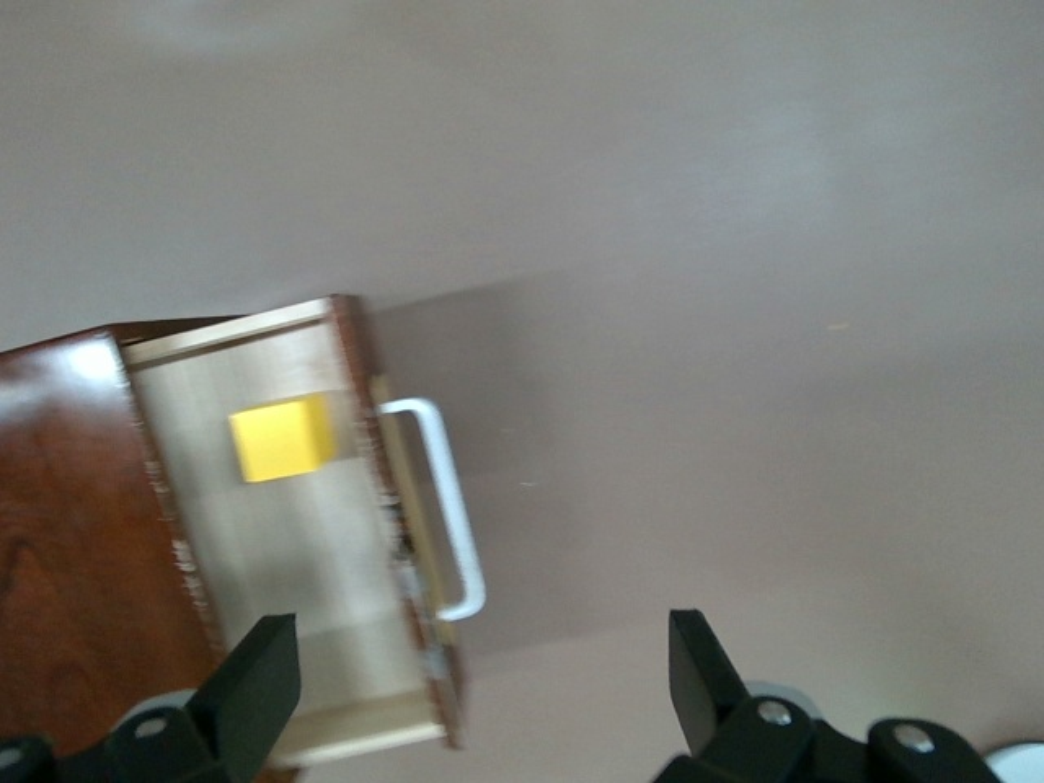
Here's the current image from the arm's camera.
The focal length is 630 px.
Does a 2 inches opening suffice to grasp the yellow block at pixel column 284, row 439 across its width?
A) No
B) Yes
A
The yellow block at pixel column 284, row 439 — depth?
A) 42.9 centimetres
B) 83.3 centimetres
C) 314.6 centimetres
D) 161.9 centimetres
A
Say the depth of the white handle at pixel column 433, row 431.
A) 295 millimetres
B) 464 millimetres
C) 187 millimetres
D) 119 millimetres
B
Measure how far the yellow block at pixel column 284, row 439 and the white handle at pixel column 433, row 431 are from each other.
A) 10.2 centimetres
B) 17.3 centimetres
A
